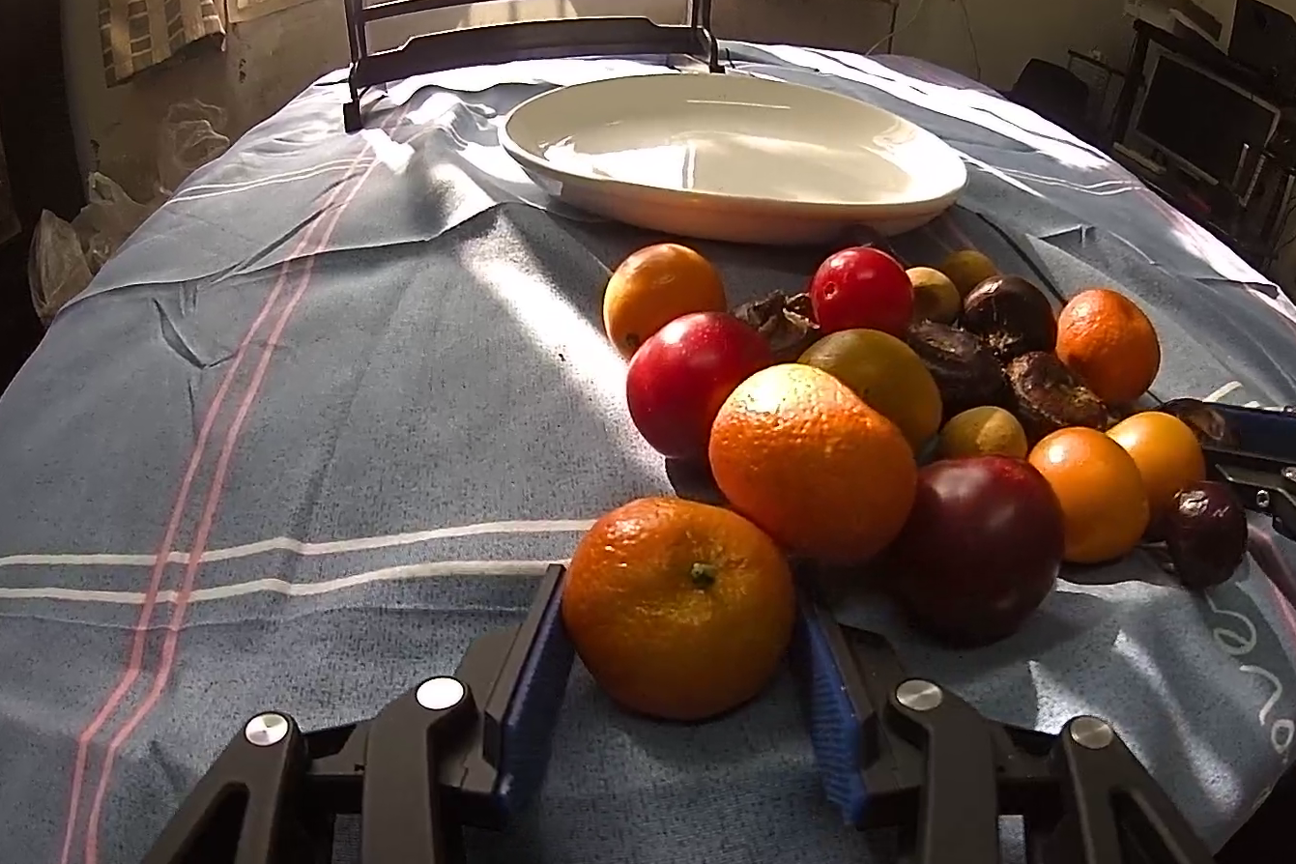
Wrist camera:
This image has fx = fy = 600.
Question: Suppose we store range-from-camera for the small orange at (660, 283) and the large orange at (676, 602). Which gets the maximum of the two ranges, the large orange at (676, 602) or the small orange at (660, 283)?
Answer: the small orange

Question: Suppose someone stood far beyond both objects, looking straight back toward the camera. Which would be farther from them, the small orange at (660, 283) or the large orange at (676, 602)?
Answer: the large orange

